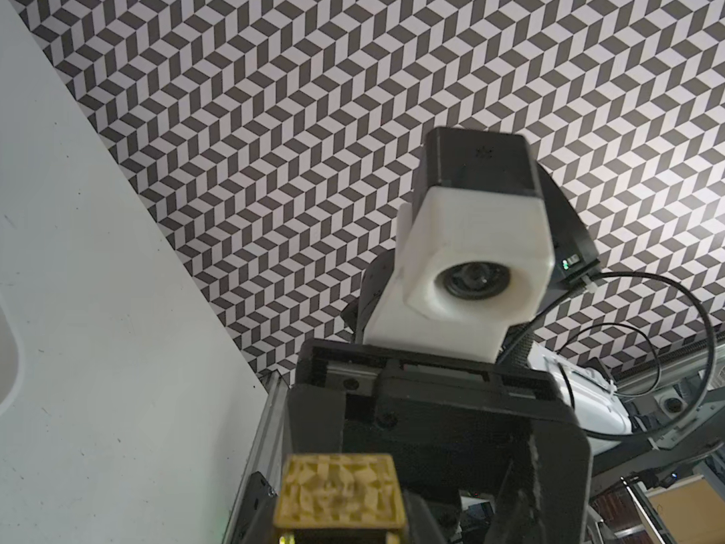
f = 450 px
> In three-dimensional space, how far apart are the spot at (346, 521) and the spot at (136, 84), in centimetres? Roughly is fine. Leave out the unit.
72
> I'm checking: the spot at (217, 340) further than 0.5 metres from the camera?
yes
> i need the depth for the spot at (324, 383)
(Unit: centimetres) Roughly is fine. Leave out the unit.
17
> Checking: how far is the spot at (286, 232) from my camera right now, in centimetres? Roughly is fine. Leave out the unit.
73
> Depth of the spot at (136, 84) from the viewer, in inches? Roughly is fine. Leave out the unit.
25
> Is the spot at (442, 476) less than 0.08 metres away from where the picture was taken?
no
